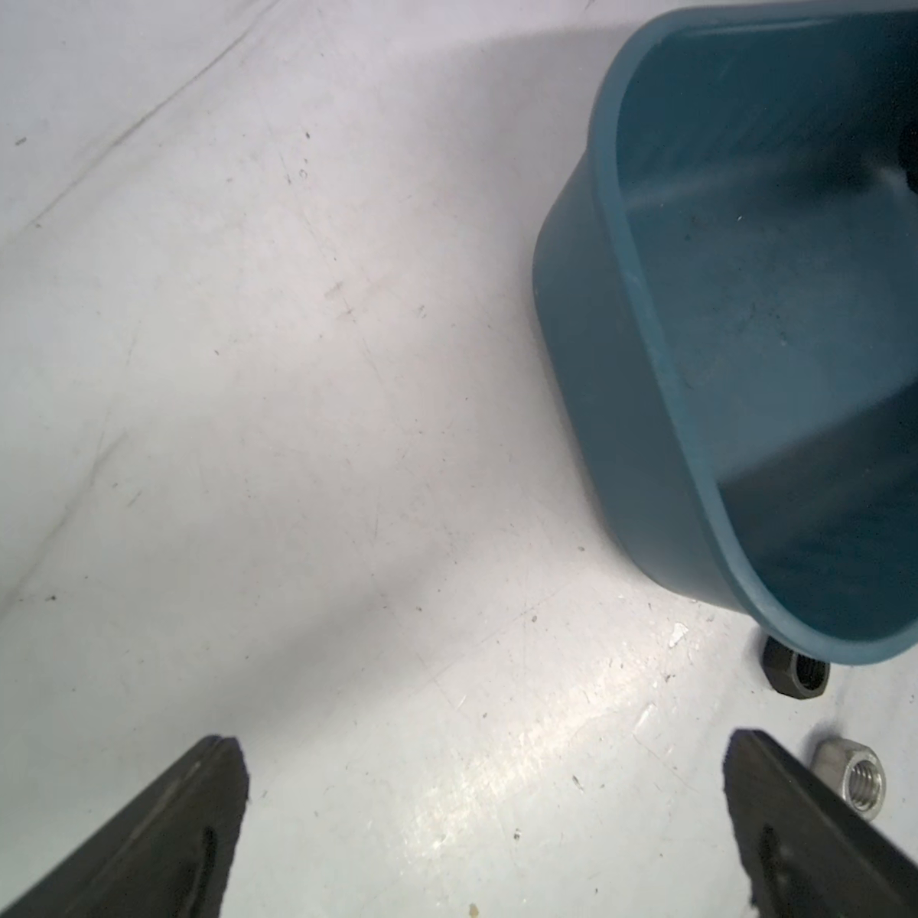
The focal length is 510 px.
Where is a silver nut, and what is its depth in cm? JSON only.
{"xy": [844, 763], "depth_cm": 19.5}
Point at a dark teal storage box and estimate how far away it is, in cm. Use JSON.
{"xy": [865, 377], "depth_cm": 23.2}
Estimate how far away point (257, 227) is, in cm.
15.2
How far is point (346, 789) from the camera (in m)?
0.14
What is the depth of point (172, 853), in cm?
7.5
